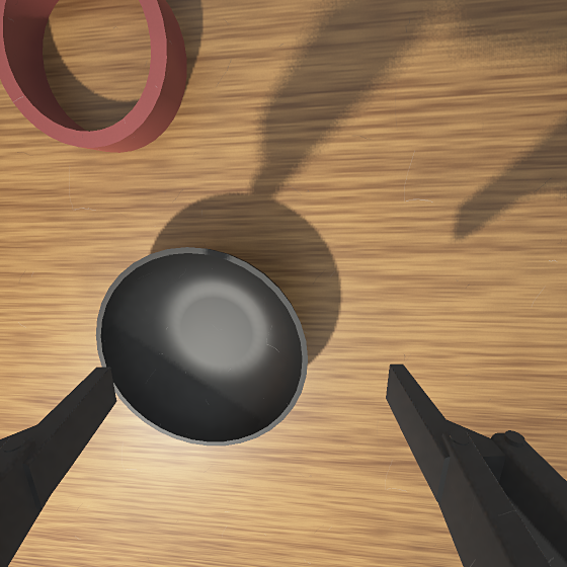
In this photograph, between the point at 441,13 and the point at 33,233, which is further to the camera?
the point at 33,233

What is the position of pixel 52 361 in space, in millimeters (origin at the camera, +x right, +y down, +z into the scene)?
(-169, 57, 242)

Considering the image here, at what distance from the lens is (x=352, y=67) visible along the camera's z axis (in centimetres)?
17.0

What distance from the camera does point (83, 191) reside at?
0.204 metres

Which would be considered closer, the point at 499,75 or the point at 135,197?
the point at 499,75

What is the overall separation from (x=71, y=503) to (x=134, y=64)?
1.100ft

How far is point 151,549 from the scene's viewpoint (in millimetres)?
284

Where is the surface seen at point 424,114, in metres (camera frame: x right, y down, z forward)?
(0.073, -0.087, 0.172)

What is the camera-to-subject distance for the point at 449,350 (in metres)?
0.205

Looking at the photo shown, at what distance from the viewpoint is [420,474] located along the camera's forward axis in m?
0.231

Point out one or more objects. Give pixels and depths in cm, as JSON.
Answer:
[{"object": "bowl", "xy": [201, 346], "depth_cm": 22.0}]

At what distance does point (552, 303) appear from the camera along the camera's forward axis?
19.0 centimetres

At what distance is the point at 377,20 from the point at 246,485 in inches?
12.02

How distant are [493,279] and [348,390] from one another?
11.0 cm

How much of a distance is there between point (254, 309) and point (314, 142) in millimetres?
103

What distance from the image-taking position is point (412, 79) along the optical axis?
16.8 centimetres

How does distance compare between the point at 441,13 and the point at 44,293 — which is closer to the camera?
the point at 441,13

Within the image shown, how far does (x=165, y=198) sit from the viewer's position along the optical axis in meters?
0.200
